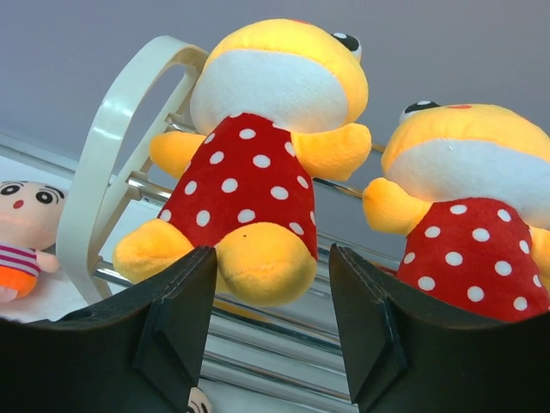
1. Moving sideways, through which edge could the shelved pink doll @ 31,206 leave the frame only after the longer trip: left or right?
Right.
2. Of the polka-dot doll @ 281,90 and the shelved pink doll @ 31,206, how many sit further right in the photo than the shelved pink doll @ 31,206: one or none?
One.
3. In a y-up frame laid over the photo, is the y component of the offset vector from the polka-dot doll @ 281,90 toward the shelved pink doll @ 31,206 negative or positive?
Negative.
